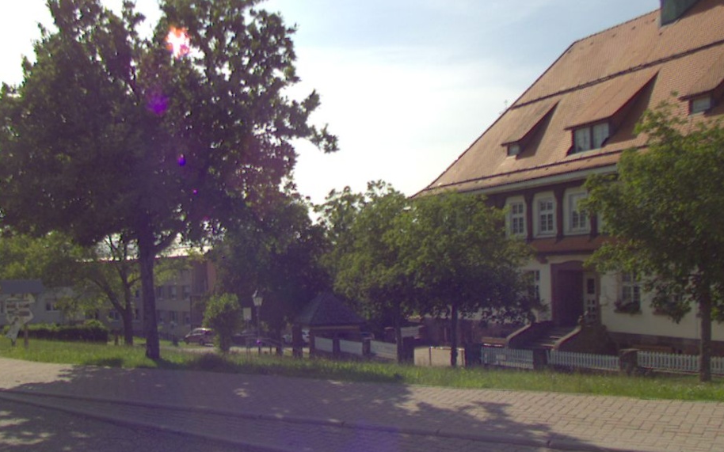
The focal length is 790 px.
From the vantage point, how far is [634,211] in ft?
84.6

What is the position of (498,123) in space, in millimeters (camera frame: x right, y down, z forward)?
(8008, -5982, 50610)

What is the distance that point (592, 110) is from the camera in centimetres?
4109

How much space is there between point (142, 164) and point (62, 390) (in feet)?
12.8

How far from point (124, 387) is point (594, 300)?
33204 millimetres

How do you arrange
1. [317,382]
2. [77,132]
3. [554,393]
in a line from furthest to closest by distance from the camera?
[77,132] → [317,382] → [554,393]

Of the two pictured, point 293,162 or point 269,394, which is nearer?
point 269,394

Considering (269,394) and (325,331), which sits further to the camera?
(325,331)

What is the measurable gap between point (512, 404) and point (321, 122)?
16.5 feet

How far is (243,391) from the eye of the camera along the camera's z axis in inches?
392

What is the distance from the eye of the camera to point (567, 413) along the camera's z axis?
26.9 feet

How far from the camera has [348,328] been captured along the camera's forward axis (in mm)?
48637

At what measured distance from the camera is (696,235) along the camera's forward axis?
82.4ft

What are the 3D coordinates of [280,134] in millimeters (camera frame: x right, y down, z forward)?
(-1164, -1250, 11254)

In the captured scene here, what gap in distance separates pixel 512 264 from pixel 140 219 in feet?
75.1

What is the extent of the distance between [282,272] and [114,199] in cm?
3799

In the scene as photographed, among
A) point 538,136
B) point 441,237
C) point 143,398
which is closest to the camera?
point 143,398

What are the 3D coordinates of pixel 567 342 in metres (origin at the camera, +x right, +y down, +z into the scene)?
(8.94, 5.07, 36.90)

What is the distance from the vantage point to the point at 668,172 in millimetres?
24311

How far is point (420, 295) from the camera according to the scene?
1412 inches

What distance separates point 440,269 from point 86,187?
65.4ft

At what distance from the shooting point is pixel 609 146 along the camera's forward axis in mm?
38636

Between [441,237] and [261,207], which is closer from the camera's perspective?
[261,207]
